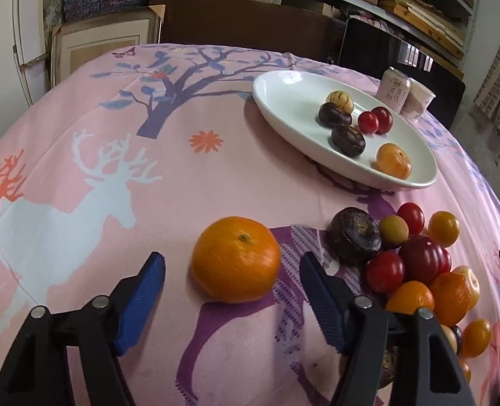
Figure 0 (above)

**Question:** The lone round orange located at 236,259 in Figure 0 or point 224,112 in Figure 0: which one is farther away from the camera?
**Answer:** Point 224,112 in Figure 0

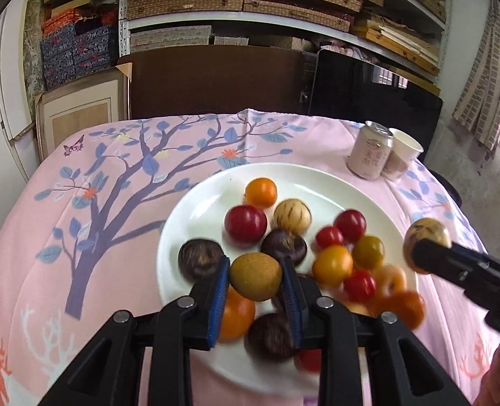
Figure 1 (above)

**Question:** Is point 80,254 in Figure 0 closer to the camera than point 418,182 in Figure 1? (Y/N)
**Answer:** Y

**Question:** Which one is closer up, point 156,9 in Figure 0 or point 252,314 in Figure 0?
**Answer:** Point 252,314 in Figure 0

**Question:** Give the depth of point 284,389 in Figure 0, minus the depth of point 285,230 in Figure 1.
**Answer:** -4.3 inches

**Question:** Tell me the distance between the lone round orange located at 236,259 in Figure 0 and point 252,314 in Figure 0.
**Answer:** 1.7 inches

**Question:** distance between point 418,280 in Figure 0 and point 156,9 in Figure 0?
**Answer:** 48.2 inches

